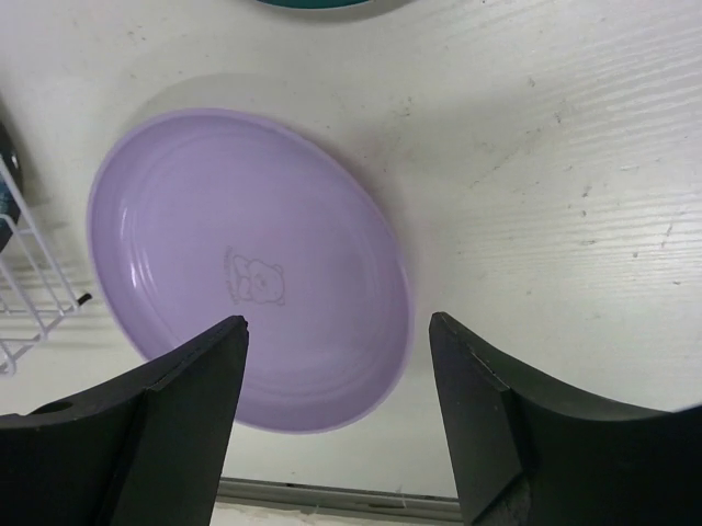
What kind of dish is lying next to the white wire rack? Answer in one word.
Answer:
Plate
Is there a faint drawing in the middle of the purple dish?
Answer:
Yes, there is.
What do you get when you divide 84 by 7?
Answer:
Dividing 84 by 7 gives 12.
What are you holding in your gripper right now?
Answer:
Nothing, it's open and empty.
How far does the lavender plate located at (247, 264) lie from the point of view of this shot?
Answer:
0.254 m
